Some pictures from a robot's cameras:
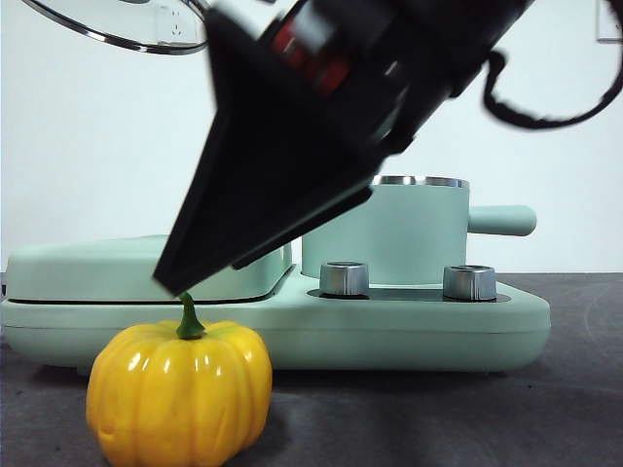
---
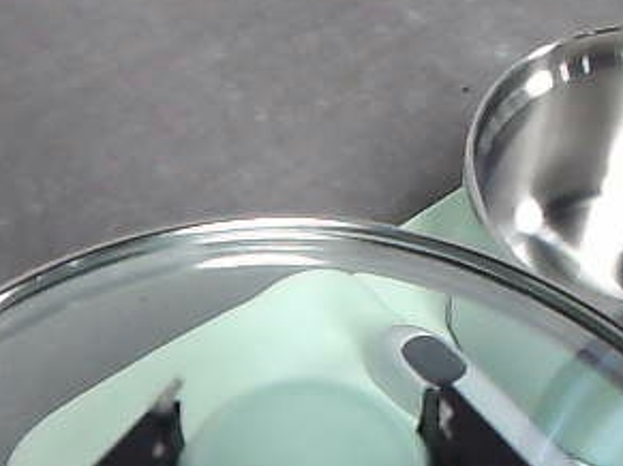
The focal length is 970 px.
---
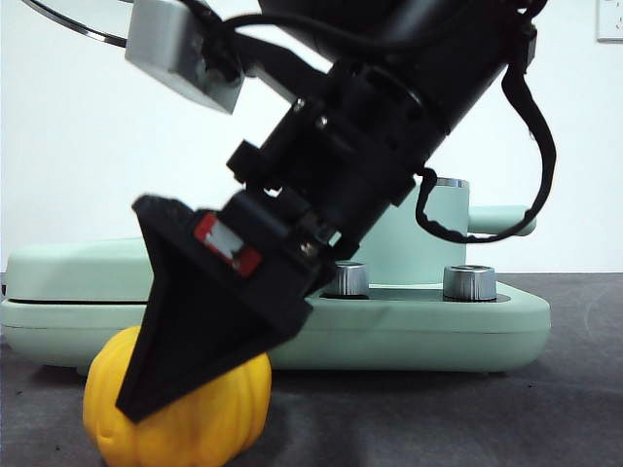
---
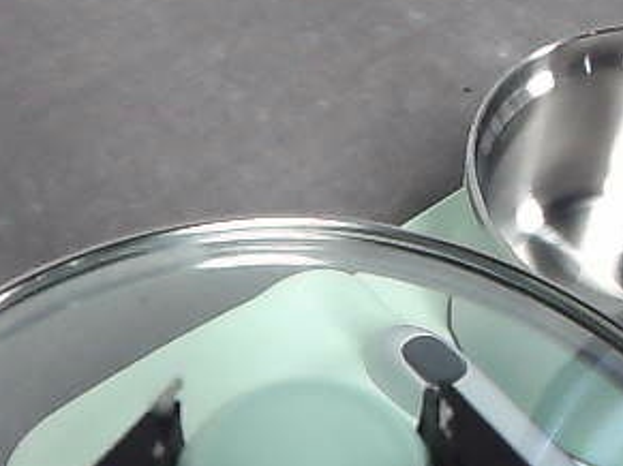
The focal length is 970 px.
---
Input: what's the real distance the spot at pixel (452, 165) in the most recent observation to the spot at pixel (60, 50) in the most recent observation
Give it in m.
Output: 0.259 metres
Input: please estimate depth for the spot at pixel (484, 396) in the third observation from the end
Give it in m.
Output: 0.185 metres
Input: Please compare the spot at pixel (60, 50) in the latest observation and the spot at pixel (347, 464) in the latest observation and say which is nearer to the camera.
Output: the spot at pixel (347, 464) in the latest observation
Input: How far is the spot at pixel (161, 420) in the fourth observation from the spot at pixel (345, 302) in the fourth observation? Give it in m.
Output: 0.088 metres
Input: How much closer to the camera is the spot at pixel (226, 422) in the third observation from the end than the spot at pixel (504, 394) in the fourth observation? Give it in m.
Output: 0.078 metres
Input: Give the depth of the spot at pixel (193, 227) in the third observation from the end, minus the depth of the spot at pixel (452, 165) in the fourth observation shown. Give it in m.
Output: -0.359 metres
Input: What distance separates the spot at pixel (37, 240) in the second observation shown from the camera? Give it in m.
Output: 0.523 metres
